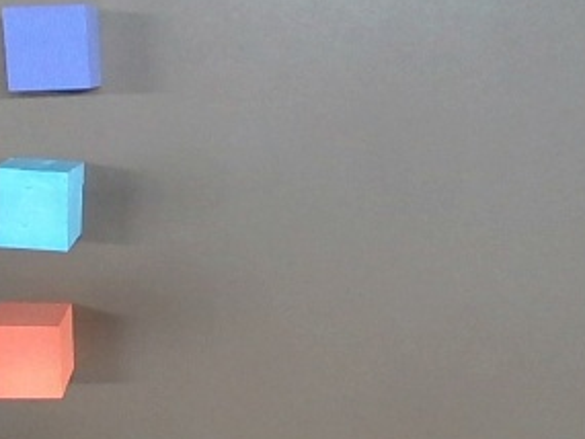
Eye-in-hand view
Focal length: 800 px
Is the separation between the spot at pixel <378, 1> and the camera under 50 inches? Return a boolean.
true

How much distance separates the camera from the spot at pixel <425, 238> (inches)? Digits only.
26.5

I'd like the distance from the camera to the spot at pixel <185, 42>. Use inches. Digits only.
24.5

Work out how far the spot at pixel <154, 113> is from the camera's viewpoint. Use inches. Digits only.
24.9

What's the distance between the spot at pixel <378, 1> and the spot at pixel <391, 126> (inches)? Digits only.
3.9

So how far away from us is the spot at pixel <391, 126> in this picture (inches)? Digits only.
25.6

What is the distance between the camera and the spot at pixel <60, 300> (inches)? Digits only.
25.9

From this vantage point, how far off is the spot at pixel <243, 294> (inches)? Digits only.
26.4

